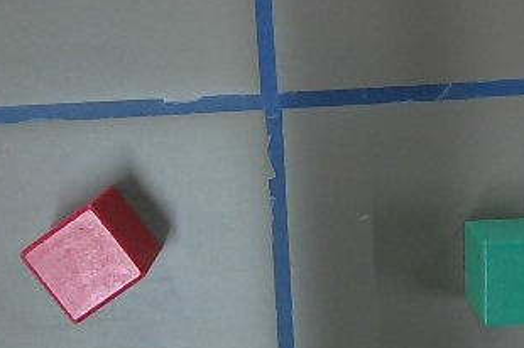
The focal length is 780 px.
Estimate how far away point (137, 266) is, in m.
0.421
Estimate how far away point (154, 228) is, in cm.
47.2
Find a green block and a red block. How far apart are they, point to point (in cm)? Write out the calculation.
Green block: pixel (516, 257), depth ≈ 43.3 cm
Red block: pixel (102, 249), depth ≈ 41.7 cm
Gap across the image ≈ 22.4 cm
Depth gap = 43.3 - 41.7 = 1.6 cm
Distance = sqrt(gap across the image^2 + depth gap^2) = sqrt(22.4^2 + 1.6^2) = 22.5 cm
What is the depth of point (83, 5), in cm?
45.1
